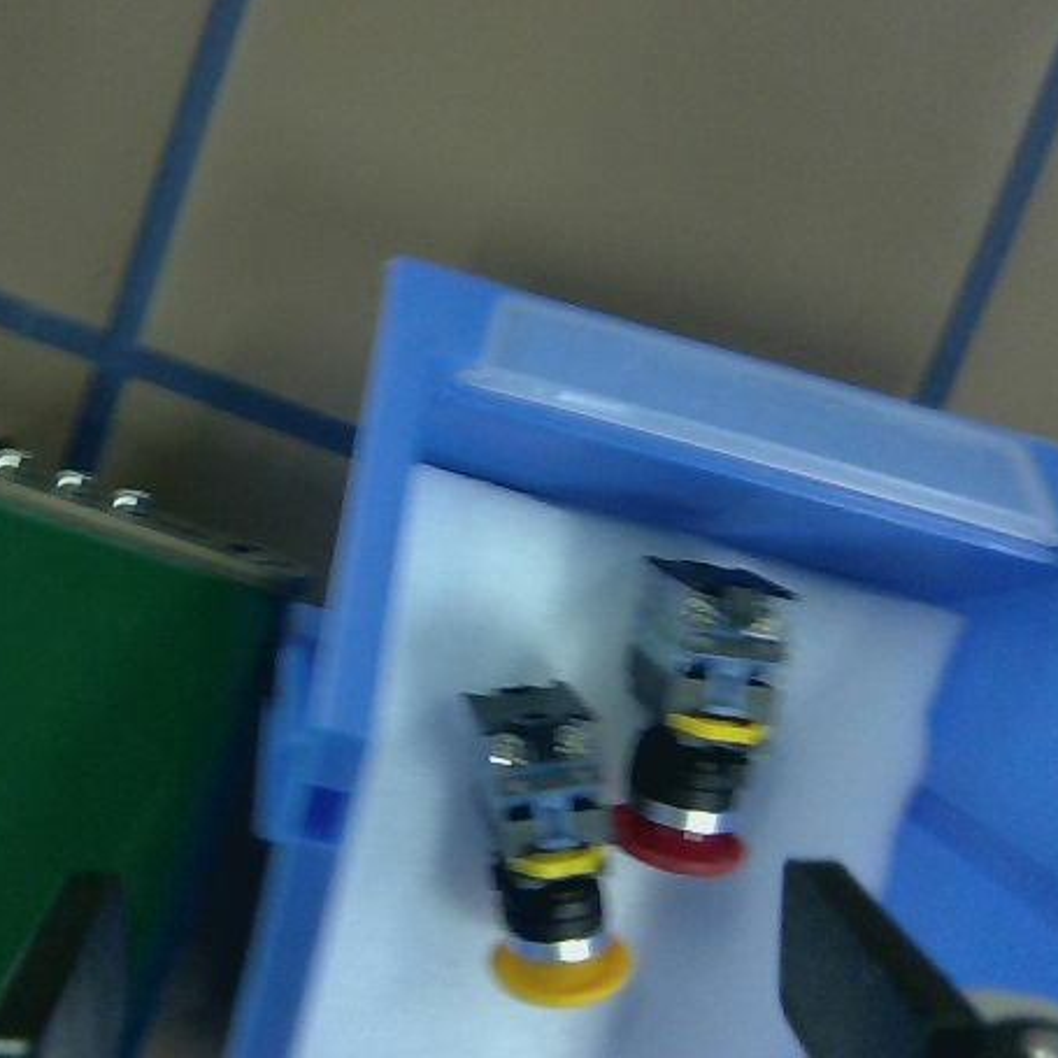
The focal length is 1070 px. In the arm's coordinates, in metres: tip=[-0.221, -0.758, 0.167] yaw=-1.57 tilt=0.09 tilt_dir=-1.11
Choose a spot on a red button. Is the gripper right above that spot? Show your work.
Red button: pixel (703, 721)
Spot straight below the gripper: (372, 683)
Offset right in the image ≈ 0.085 m
Offset up in the image ≈ -0.008 m
Image right, in the arm's axes = (cos(yaw), sin(yaw)) = (cos(-1.57), sin(-1.57)) = (0.001, -1.000)
Image up, in the arm's axes = (-sin(yaw), cos(yaw)) = (1.000, 0.001)
Move = offset right · image right + offset up · image up = 0.085 · (0.001, -1.000) + (-0.008) · (1.000, 0.001) = (-0.008, -0.085) m
Target = tip + move = (-0.221, -0.758) + (-0.008, -0.085) = (-0.229, -0.843) m
Length of the move = √((-0.008)² + (-0.085)²) = 0.085 m
Lined up (within 0.02 m)? 0.085 ≥ 0.02, so no
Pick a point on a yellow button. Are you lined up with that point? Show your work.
Yellow button: pixel (552, 868)
Spot straight below the gripper: (372, 683)
Offset right in the image ≈ 0.042 m
Offset up in the image ≈ -0.041 m
Image right, in the arm's axes = (cos(yaw), sin(yaw)) = (cos(-1.57), sin(-1.57)) = (0.001, -1.000)
Image up, in the arm's axes = (-sin(yaw), cos(yaw)) = (1.000, 0.001)
Move = offset right · image right + offset up · image up = 0.042 · (0.001, -1.000) + (-0.041) · (1.000, 0.001) = (-0.041, -0.042) m
Target = tip + move = (-0.221, -0.758) + (-0.041, -0.042) = (-0.262, -0.800) m
Length of the move = √((-0.041)² + (-0.042)²) = 0.059 m
Lined up (within 0.02 m)? 0.059 ≥ 0.02, so no
